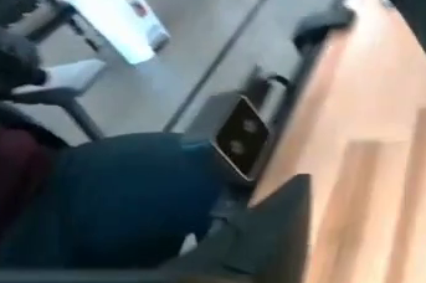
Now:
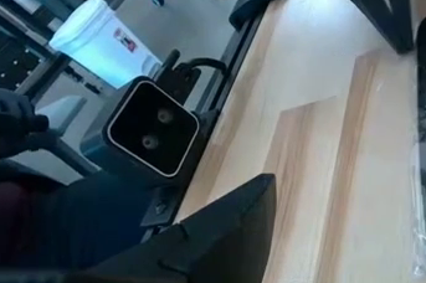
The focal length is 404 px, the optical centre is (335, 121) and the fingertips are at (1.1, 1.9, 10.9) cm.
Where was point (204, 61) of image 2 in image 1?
[275, 77]
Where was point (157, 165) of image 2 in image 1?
[241, 169]
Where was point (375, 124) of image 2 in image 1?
out of view
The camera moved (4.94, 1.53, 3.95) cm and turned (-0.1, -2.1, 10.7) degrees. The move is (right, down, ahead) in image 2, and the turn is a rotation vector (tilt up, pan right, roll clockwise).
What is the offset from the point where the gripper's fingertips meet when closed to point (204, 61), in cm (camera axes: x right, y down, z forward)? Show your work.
Same point in image 1: (275, 77)
Lens distortion: small
With the camera's turn undone = (275, 77) rotated by (0.1, 2.1, -10.7) degrees = (283, 87)
Shift in x = 283 - 204 = 79 px
Pixels from centre = 283 - 335 = -52 px
Depth = (focal length * move right - pixels from centre * move ahead) / shift = (404 * 4.94 - (-52) * 3.95) / 79 = (1995.76 - (-205.4)) / 79 = 2201.16 / 79 = 27.9 cm
Right of the camera = (x - centre x) * depth / focal length = (204 - 335) * 27.9 / 404 = -9.0 cm
Down from the camera = (y - centre y) * depth / focal length = (61 - 121) * 27.9 / 404 = -4.1 cm
From the fingertips = (right, down, depth) - fingertips = (-9.0, -4.1, 27.9) - (1.1, 1.9, 10.9) = (-10.1, -6.0, 17.0) cm
Between the fingers? no
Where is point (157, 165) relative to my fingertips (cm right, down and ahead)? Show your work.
Same point in image 1: (241, 169)
Lens distortion: small
With the camera's turn undone = (241, 169) rotated by (0.1, 2.1, -10.7) degrees = (267, 183)
Shift in x = 267 - 157 = 110 px
Pixels from centre = 267 - 335 = -68 px
Depth = (focal length * move right - pixels from centre * move ahead) / shift = (404 * 4.94 - (-68) * 3.95) / 110 = (1995.76 - (-268.6)) / 110 = 2264.36 / 110 = 20.6 cm
Right of the camera = (x - centre x) * depth / focal length = (157 - 335) * 20.6 / 404 = -9.1 cm
Down from the camera = (y - centre y) * depth / focal length = (165 - 121) * 20.6 / 404 = 2.2 cm
From the fingertips = (right, down, depth) - fingertips = (-9.1, 2.2, 20.6) - (1.1, 1.9, 10.9) = (-10.2, 0.3, 9.7) cm
Between the fingers? no
